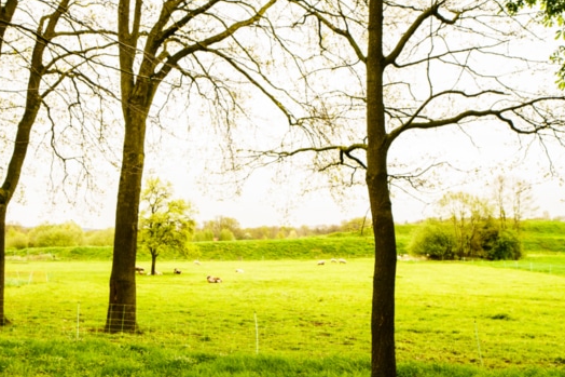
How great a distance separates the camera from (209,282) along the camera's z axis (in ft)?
101

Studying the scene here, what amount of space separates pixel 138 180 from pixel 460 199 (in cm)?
4677

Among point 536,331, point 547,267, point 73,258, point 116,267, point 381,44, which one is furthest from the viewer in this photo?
point 73,258

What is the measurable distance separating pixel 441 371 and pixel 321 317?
395 inches

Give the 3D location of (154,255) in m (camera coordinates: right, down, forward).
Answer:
(-10.83, 5.58, 35.02)

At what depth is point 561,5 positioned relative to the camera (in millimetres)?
6308

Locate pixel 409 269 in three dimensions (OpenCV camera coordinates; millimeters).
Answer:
(11621, 7540, 40819)

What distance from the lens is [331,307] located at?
1985 cm

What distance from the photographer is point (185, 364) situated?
23.1ft

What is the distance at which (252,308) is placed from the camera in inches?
759

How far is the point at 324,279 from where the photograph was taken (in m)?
32.9

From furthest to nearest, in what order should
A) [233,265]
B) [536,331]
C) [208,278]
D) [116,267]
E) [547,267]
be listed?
[233,265], [547,267], [208,278], [536,331], [116,267]

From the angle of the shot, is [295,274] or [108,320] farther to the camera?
[295,274]

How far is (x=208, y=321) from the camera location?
50.4 ft

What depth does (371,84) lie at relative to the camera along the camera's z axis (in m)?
5.51

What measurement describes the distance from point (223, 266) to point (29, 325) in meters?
36.6

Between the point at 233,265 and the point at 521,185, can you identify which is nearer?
the point at 521,185

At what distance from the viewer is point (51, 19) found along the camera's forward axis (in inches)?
412

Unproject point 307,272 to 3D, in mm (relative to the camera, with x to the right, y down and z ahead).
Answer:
(2096, 7596, 38886)

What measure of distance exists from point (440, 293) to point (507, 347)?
12810mm

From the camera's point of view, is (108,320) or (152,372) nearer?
(152,372)

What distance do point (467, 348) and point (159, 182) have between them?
28655 mm

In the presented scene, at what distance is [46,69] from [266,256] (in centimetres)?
5642
